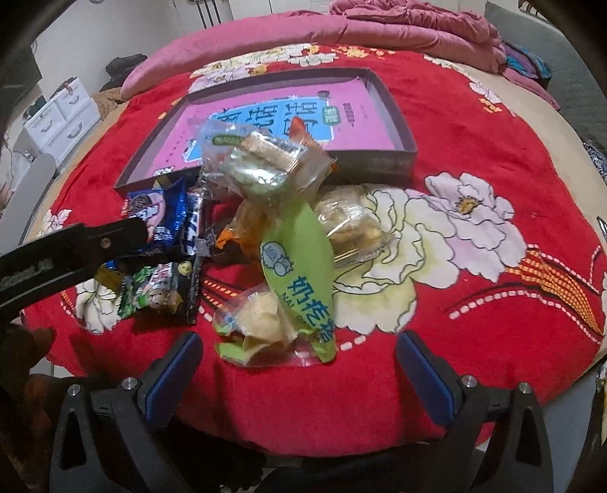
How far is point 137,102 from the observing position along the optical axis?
367mm

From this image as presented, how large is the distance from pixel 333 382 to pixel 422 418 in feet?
0.194

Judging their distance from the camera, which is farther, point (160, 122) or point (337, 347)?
point (160, 122)

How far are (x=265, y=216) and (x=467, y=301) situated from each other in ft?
0.435

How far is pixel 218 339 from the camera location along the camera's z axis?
0.134 metres

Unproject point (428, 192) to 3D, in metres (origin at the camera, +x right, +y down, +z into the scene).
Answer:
(0.106, -0.061, 0.165)

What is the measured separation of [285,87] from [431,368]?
37.8 centimetres

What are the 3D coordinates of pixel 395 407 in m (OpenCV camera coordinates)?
(0.052, 0.078, 0.103)

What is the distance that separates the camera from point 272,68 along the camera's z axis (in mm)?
302

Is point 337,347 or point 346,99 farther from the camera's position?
point 346,99

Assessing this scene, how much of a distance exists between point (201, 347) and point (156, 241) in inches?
3.28

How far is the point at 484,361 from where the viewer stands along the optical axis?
102 millimetres

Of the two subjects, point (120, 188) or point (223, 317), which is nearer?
point (223, 317)

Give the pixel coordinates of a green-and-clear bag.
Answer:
(299, 273)

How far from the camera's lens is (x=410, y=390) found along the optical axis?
4.17 inches

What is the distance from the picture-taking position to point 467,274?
126 mm

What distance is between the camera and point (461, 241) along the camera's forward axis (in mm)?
136

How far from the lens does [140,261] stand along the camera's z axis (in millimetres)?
149

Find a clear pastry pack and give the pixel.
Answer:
[353,223]
